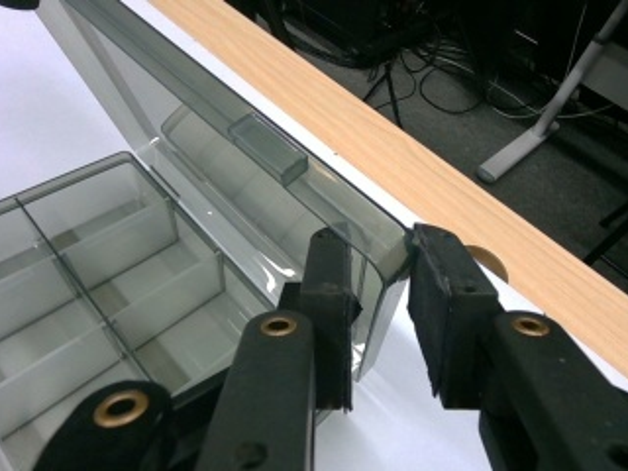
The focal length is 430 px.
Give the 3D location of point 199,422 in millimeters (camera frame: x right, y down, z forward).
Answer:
(-17, 28, 65)

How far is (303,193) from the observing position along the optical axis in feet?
0.34

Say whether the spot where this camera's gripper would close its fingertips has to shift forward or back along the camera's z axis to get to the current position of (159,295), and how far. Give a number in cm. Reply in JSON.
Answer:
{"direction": "forward", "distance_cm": 11.0}

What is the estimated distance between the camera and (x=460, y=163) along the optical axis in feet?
4.54

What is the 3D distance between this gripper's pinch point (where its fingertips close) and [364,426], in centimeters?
15.3

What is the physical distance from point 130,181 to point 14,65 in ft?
0.61

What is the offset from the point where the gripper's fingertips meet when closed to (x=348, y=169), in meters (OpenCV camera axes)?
(0.011, -0.060, 0.235)

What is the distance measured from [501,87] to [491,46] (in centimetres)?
19.7

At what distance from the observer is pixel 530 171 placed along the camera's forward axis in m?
1.41

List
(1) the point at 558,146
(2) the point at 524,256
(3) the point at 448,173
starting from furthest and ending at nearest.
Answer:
(1) the point at 558,146 → (3) the point at 448,173 → (2) the point at 524,256

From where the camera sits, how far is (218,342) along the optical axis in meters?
0.25

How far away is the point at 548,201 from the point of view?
133.7cm

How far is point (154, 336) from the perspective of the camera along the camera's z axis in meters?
0.24

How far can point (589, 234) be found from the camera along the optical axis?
127.6 centimetres

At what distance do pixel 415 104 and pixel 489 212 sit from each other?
4.173 ft

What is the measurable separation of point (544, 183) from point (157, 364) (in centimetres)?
145.9

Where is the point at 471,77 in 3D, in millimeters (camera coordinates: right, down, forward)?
(650, -651, 1706)

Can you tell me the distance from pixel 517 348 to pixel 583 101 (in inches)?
70.27

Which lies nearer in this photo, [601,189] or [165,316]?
[165,316]

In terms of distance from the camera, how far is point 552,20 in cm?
146.6

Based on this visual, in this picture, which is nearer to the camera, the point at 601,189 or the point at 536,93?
the point at 601,189

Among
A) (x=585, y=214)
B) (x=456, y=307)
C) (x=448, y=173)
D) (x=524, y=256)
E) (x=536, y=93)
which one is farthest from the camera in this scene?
(x=536, y=93)

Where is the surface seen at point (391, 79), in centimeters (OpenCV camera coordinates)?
(29.9, -59.9, 161.5)

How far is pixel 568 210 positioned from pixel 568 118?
20.31 inches

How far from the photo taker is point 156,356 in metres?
0.24

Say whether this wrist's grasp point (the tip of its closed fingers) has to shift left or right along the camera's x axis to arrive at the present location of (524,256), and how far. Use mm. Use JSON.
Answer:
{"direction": "right", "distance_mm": 162}

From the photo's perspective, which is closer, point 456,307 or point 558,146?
point 456,307
